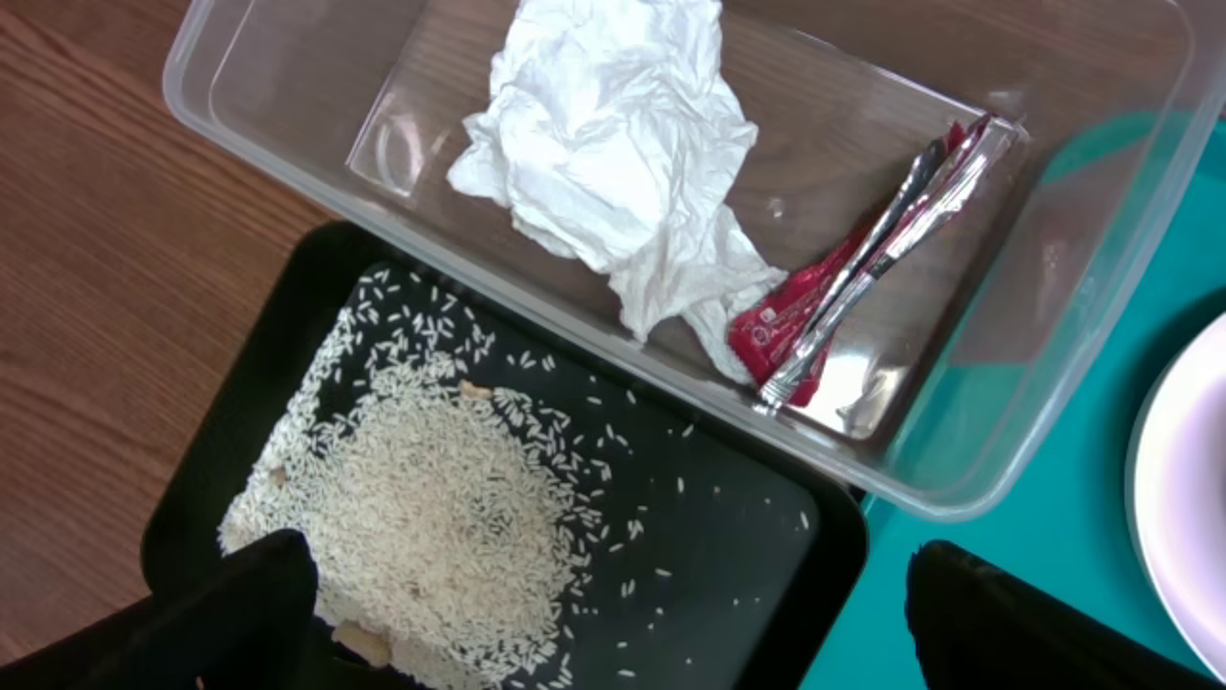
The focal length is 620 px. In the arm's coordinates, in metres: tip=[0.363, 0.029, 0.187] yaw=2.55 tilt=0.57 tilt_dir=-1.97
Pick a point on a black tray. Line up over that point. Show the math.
Black tray: pixel (730, 543)
Going straight down, the gripper lands at: (661, 462)
Error right in the picture ≈ 0.031 m
Error up in the picture ≈ -0.036 m
Picture right, in the arm's axes = (cos(yaw), sin(yaw)) = (cos(2.55), sin(2.55)) = (-0.830, 0.558)
Picture up, in the arm's axes = (-sin(yaw), cos(yaw)) = (-0.558, -0.830)
Move = error right * picture right + error up * picture up = 0.031 * (-0.830, 0.558) + (-0.036) * (-0.558, -0.830) = (-0.006, 0.047) m
New position = tip + move = (0.363, 0.029) + (-0.006, 0.047) = (0.357, 0.076) m
Length of the move = sqrt((-0.006)^2 + 0.047^2) = 0.047 m
Already lined up (within 0.02 m)? 0.047 >= 0.02, so no
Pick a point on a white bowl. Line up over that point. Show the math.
White bowl: pixel (1177, 459)
Going straight down, the gripper lands at: (661, 462)
Error right in the picture ≈ 0.205 m
Error up in the picture ≈ 0.007 m
Picture right, in the arm's axes = (cos(yaw), sin(yaw)) = (cos(2.55), sin(2.55)) = (-0.830, 0.558)
Picture up, in the arm's axes = (-sin(yaw), cos(yaw)) = (-0.558, -0.830)
Move = error right * picture right + error up * picture up = 0.205 * (-0.830, 0.558) + 0.007 * (-0.558, -0.830) = (-0.174, 0.109) m
New position = tip + move = (0.363, 0.029) + (-0.174, 0.109) = (0.189, 0.138) m
Length of the move = sqrt((-0.174)^2 + 0.109^2) = 0.205 m
Already lined up (within 0.02 m)? 0.205 >= 0.02, so no
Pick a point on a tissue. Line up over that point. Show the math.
Tissue: pixel (610, 135)
Going straight down, the gripper lands at: (661, 462)
Error right in the picture ≈ -0.022 m
Error up in the picture ≈ 0.142 m
Picture right, in the arm's axes = (cos(yaw), sin(yaw)) = (cos(2.55), sin(2.55)) = (-0.830, 0.558)
Picture up, in the arm's axes = (-sin(yaw), cos(yaw)) = (-0.558, -0.830)
Move = error right * picture right + error up * picture up = -0.022 * (-0.830, 0.558) + 0.142 * (-0.558, -0.830) = (-0.061, -0.130) m
New position = tip + move = (0.363, 0.029) + (-0.061, -0.130) = (0.302, -0.101) m
Length of the move = sqrt((-0.061)^2 + (-0.130)^2) = 0.144 m
Already lined up (within 0.02 m)? 0.144 >= 0.02, so no
